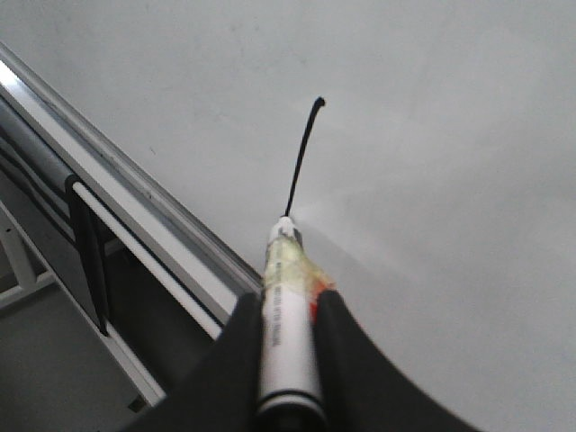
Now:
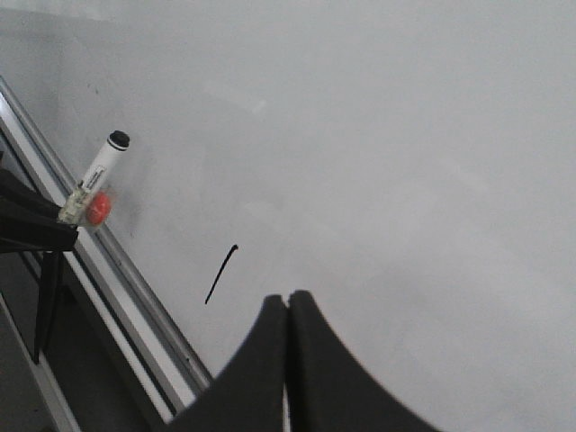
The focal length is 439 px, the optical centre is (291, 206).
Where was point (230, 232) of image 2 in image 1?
[307, 73]
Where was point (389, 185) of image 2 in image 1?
out of view
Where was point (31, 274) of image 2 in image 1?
[66, 238]
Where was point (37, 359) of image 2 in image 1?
[105, 330]
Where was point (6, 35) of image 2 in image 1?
out of view
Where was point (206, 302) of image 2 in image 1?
[287, 214]
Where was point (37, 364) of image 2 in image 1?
[107, 335]
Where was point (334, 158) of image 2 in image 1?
out of view
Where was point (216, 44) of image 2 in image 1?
out of view
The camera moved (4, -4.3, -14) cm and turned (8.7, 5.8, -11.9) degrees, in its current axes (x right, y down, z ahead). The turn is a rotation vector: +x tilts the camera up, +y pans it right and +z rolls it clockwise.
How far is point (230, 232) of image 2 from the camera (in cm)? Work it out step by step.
Same point in image 1: (307, 73)
Lens distortion: small
Corrected for the turn = (307, 73) rotated by (-8.7, -5.8, 11.9) degrees = (282, 144)
Parallax in y = 144 - 232 = -88 px
Pixels from centre = 144 - 206 = -62 px
Depth = (focal length * move down - pixels from centre * move ahead) / parallax = (439 * (-4.3) - (-62) * (-14)) / (-88) = (-1887.7 - 868) / (-88) = -2755.7 / (-88) = 31.3 cm
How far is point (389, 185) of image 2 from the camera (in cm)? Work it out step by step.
Same point in image 1: out of view, so can't triangulate
Estimated depth ~ 22.0 cm
